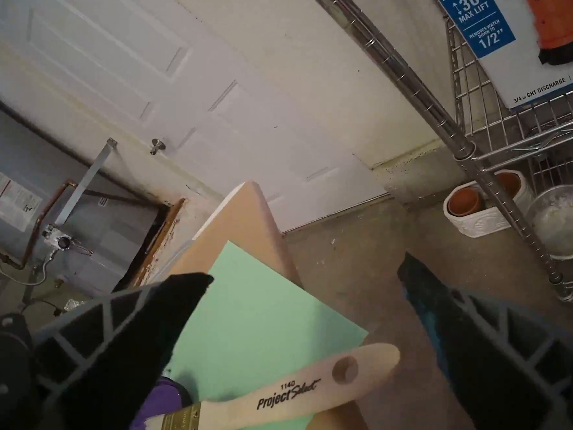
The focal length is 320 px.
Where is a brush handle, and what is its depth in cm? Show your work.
Location: (345, 376)
Edges: (290, 373), (304, 415)
Size in pixels = √((304 - 290)² + (415 - 373)²) = 44 px
Physical size ≈ 1.9 cm
Depth = focal length · physical size / size in pixels = 320 · 1.9 / 44 = 13.8 cm
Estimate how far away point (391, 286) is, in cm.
109.5
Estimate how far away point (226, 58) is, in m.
1.002
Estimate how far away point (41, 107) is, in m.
1.428
